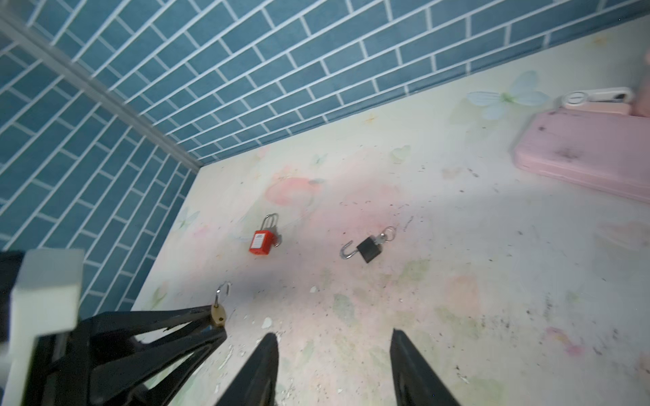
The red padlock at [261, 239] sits 47.7 centimeters from the camera.
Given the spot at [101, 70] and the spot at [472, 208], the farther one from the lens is the spot at [101, 70].
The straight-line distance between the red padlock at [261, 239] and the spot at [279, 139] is 36.2 centimeters.
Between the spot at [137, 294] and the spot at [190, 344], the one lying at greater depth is the spot at [137, 294].
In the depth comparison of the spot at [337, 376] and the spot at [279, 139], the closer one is the spot at [337, 376].
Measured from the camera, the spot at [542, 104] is 35.8 centimeters away.
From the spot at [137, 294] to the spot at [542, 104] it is 104.4 centimeters.
